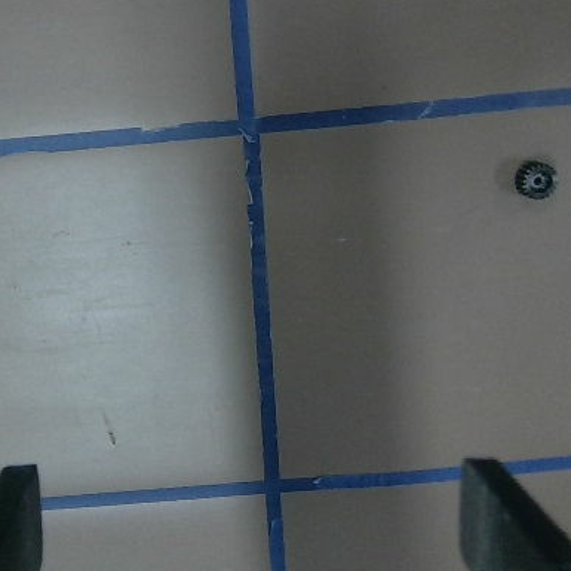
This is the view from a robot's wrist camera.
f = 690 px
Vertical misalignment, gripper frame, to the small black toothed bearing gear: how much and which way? up: 6.1 cm
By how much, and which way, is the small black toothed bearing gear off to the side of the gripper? right: 19.1 cm
